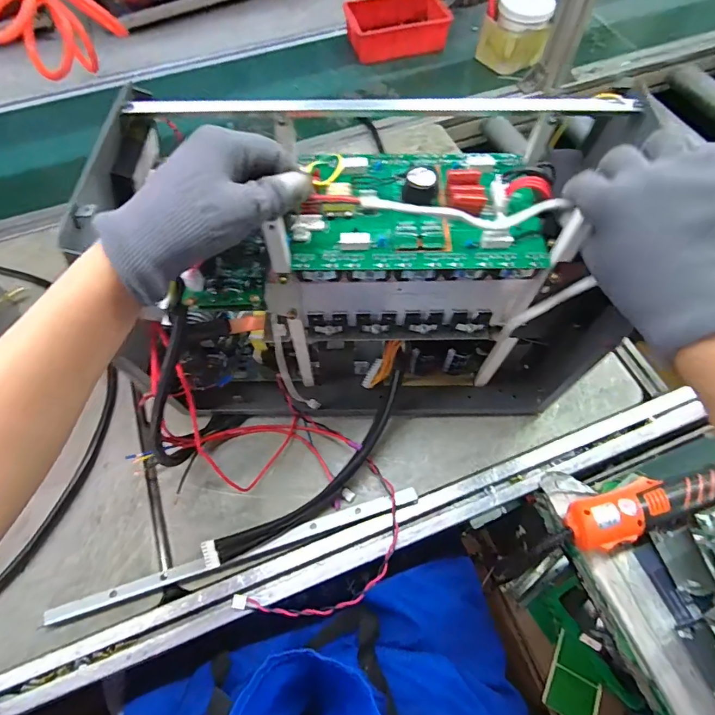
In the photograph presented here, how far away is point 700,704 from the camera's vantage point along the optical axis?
1.285ft

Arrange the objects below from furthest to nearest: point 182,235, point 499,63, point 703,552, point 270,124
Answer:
point 499,63, point 703,552, point 270,124, point 182,235

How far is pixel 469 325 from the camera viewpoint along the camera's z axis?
0.430m

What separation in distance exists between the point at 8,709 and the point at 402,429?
18.84 inches

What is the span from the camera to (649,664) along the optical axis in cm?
40.8

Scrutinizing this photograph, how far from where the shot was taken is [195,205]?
0.248m

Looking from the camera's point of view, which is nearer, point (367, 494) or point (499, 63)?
point (367, 494)

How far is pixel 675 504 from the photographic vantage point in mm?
435

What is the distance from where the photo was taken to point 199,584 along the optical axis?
0.466 m

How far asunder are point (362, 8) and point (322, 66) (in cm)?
17.3

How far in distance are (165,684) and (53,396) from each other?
1.497 feet

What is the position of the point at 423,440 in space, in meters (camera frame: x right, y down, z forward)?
(0.081, 0.102, 0.536)

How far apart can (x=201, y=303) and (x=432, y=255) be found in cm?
18.4

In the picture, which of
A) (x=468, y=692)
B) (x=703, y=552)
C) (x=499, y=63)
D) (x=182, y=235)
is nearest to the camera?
(x=182, y=235)

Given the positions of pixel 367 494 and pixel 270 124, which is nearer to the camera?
pixel 270 124

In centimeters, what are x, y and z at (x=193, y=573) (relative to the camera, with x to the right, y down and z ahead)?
(-17.5, 23.1, 46.6)

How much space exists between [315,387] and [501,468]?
0.243 m

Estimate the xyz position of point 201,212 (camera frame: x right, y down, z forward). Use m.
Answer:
(-0.089, -0.083, 0.249)

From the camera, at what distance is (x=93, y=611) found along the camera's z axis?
0.455m

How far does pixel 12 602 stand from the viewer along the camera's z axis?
18.05 inches

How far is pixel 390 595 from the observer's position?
0.522 meters

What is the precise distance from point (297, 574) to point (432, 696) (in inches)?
7.02
